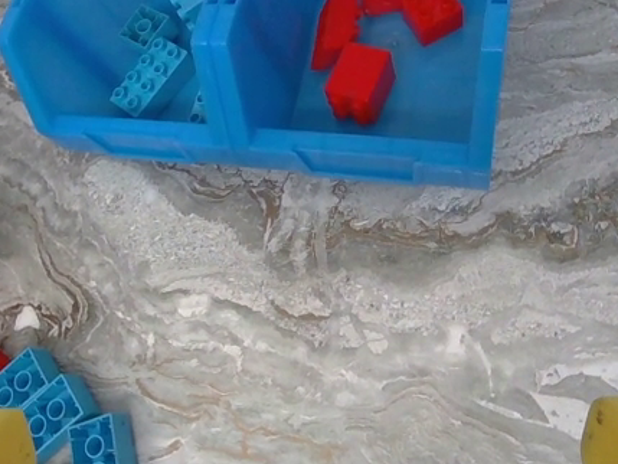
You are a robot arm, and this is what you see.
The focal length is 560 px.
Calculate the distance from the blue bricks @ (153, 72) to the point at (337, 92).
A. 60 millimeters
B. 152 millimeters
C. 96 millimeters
B
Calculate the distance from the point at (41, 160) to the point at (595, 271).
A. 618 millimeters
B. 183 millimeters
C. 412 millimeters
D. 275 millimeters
C
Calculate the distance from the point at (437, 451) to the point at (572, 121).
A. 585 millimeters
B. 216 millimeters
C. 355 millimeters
B
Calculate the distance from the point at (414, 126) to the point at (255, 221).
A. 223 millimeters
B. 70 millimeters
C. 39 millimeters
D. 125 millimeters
D
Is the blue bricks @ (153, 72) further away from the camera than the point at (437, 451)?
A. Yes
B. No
A
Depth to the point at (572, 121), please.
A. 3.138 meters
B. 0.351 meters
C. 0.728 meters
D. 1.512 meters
B
